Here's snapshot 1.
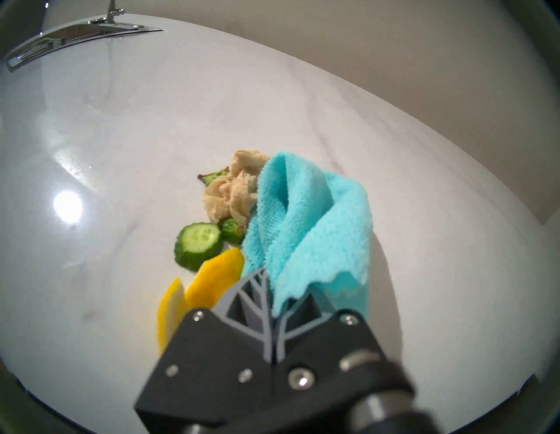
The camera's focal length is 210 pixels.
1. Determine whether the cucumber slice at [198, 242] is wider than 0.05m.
no
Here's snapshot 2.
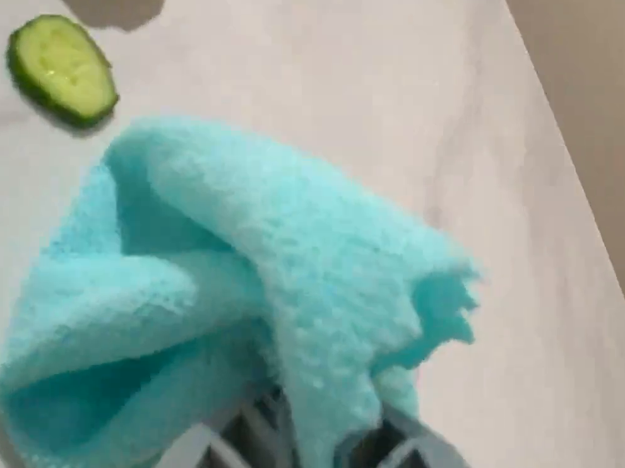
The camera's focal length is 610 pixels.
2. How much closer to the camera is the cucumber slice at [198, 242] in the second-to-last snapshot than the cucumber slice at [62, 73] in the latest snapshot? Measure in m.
0.039m
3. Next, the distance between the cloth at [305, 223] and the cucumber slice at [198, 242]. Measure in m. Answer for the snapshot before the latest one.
about 0.059m
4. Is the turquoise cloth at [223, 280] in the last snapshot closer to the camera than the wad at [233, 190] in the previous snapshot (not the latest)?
yes
